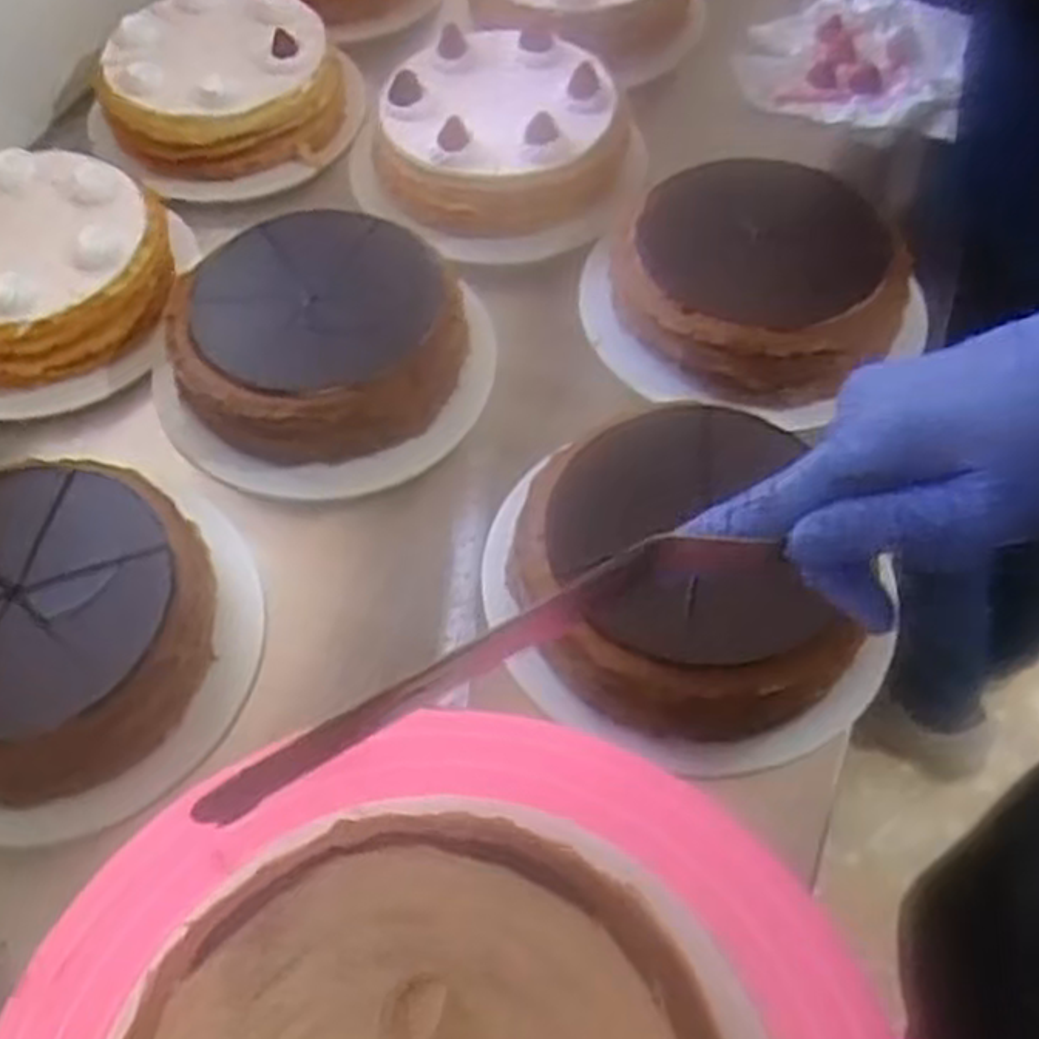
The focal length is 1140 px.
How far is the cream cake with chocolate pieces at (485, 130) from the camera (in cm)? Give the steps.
Endpoints: (372, 128), (630, 128)
Real span ≈ 17.9 cm
Span in pixels = 630 - 372 = 258 px
Distance = focal length * real span / span in pixels = 1140 * 17.9 / 258 = 79.1 cm
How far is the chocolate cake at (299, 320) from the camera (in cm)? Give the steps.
Endpoints: (166, 337), (468, 336)
Real span ≈ 18.4 cm
Span in pixels = sqrt((468 - 166)^2 + (337 - 336)^2) = 302 px
Distance = focal length * real span / span in pixels = 1140 * 18.4 / 302 = 69.5 cm
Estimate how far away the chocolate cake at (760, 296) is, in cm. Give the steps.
Endpoints: (609, 281), (911, 281)
Real span ≈ 18.9 cm
Span in pixels = 911 - 609 = 302 px
Distance = focal length * real span / span in pixels = 1140 * 18.9 / 302 = 71.3 cm
